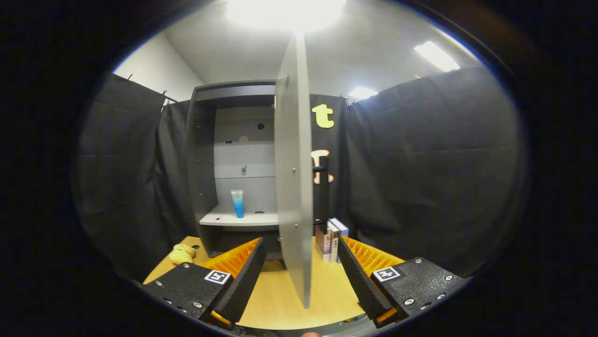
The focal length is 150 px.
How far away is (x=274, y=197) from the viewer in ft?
2.681

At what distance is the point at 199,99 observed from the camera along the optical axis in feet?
1.563

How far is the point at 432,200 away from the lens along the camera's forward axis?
2.070 feet

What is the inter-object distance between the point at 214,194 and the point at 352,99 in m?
1.503

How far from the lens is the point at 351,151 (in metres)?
1.225

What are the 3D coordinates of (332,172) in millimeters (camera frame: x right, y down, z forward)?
(238, -16, 1214)

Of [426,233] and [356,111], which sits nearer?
[426,233]

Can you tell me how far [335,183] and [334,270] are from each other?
2.521ft

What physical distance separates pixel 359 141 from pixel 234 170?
3.151 feet

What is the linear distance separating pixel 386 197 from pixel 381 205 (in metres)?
0.076

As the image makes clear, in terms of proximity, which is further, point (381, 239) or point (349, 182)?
point (349, 182)

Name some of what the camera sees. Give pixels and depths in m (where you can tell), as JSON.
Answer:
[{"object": "dark cabinet", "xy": [205, 155], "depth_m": 0.641}, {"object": "table", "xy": [280, 299]}, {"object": "yellow soft toy", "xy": [182, 254]}]

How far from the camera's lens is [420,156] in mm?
711

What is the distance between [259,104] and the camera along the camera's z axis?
0.728m

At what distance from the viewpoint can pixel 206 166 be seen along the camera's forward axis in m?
0.648

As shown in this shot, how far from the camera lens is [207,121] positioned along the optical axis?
62.4cm

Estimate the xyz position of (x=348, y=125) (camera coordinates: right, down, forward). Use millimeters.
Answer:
(404, -507, 1266)
